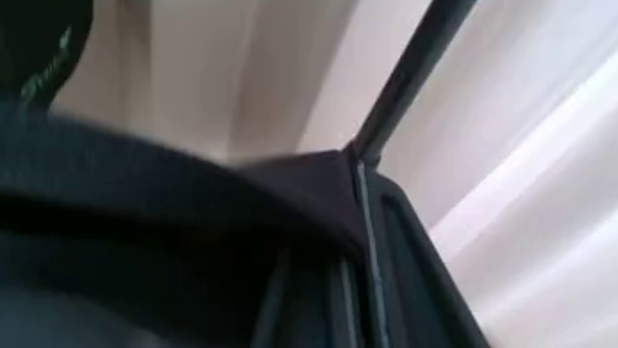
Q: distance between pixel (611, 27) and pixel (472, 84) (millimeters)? 160 millimeters
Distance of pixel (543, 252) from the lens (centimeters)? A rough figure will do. 83 centimeters
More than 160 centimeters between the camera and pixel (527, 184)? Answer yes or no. no
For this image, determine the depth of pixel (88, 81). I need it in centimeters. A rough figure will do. 81 centimeters
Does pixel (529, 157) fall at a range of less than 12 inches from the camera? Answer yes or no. no
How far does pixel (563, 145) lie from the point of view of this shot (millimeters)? 705 millimeters
